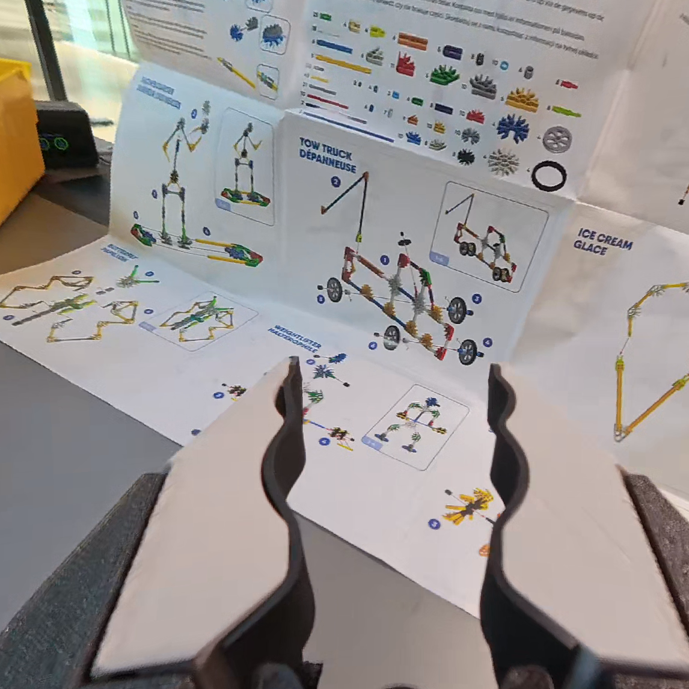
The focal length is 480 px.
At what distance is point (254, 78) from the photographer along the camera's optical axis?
0.35 meters

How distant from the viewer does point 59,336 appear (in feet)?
1.19

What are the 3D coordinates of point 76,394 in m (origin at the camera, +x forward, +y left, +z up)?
(0.314, 0.158, -0.034)

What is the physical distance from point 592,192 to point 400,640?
0.861 ft

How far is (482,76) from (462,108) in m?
0.02

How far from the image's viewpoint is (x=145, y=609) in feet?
0.22

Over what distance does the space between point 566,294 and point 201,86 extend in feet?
0.96

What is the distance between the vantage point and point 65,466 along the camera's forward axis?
0.870 ft

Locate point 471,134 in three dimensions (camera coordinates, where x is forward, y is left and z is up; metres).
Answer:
(0.293, -0.077, 0.117)

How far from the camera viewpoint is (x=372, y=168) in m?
0.33

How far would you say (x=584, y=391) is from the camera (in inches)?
11.77

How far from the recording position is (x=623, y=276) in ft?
0.95

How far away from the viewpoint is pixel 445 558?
227 millimetres

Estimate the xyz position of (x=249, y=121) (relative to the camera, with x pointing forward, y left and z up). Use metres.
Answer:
(0.361, 0.058, 0.144)

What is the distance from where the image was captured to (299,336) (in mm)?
387
